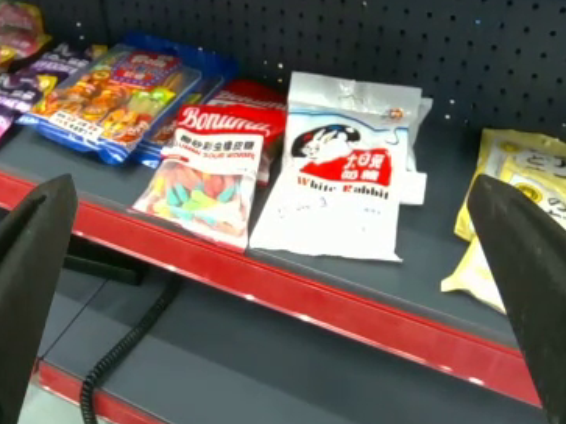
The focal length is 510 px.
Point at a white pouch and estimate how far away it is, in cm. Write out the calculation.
Location: (348, 178)
Endpoints: (282, 160), (424, 179)
Size in pixels = sqrt((424 - 282)**2 + (179 - 160)**2) = 143 px
Real size ~ 14.3 cm
Distance = focal length * real size / size in pixels = 510 * 14.3 / 143 = 51.0 cm
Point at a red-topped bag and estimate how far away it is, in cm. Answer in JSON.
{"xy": [198, 192], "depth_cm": 52.6}
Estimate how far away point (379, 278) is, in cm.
46.3
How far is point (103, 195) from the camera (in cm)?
55.7
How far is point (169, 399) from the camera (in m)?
0.82
